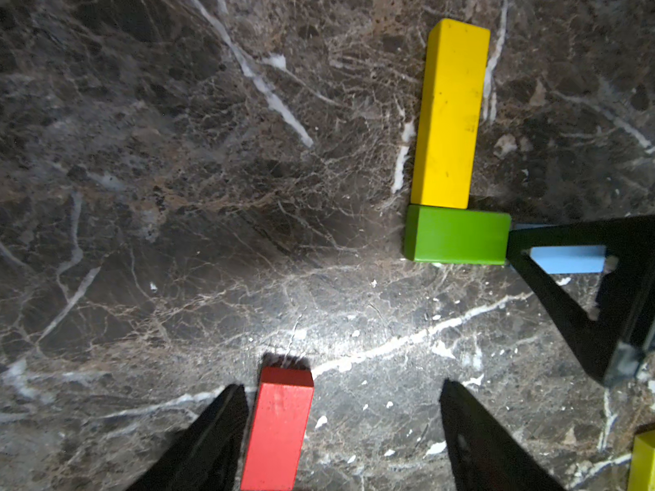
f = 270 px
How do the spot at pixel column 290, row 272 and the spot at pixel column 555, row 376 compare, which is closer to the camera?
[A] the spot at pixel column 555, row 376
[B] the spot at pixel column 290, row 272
[B]
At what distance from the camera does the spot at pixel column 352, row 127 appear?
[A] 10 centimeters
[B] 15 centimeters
[B]
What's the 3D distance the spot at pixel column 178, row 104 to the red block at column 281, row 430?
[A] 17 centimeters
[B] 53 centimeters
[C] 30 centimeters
[A]
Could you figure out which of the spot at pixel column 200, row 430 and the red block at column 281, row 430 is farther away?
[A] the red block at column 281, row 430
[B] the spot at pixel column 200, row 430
[A]
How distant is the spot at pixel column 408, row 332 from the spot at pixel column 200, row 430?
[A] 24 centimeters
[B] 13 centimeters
[B]
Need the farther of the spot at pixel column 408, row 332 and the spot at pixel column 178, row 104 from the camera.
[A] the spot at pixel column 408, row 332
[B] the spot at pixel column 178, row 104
[A]
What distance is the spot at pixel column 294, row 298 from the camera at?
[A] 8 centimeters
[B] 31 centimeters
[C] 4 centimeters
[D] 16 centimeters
[D]
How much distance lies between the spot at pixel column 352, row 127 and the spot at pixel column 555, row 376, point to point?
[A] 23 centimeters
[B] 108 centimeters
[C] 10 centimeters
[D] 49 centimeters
[A]
